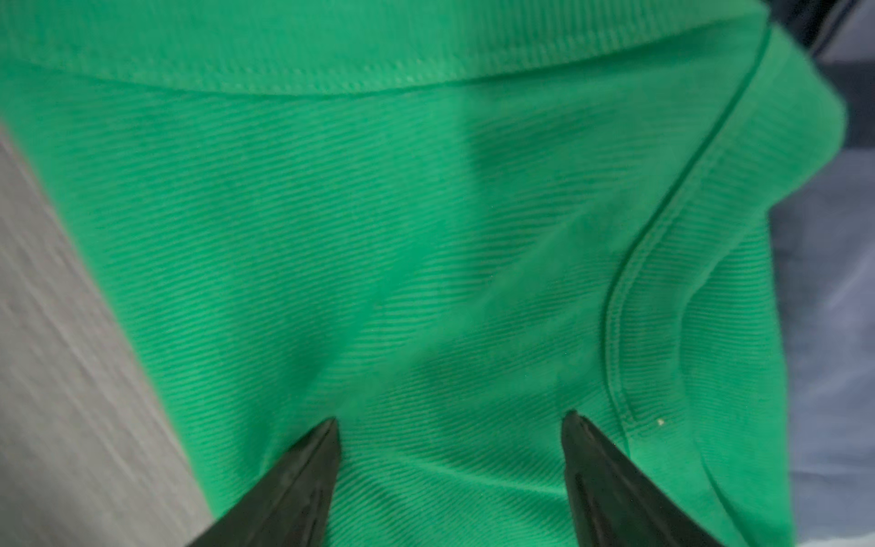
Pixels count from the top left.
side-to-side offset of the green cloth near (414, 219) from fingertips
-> left by 0.007m
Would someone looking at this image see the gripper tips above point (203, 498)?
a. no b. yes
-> b.
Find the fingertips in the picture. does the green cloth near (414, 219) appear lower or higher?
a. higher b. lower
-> a.
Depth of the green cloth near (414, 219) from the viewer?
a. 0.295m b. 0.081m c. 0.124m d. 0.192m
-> b.
